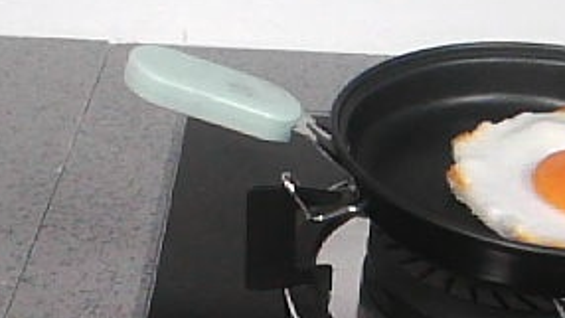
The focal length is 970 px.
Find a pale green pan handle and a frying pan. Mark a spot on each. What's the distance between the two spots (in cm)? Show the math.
Pale green pan handle: at (206, 91), depth ~ 34.7 cm
Frying pan: at (400, 113), depth ~ 42.1 cm
Difference in the image plane ~ 8.1 cm
Depth difference = 42.1 - 34.7 = 7.4 cm
Distance = sqrt(difference in the image plane**2 + depth difference**2) = sqrt(8.1**2 + 7.4**2) = 11.0 cm
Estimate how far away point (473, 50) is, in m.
0.43
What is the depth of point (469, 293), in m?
0.37
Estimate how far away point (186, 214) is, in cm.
47.4
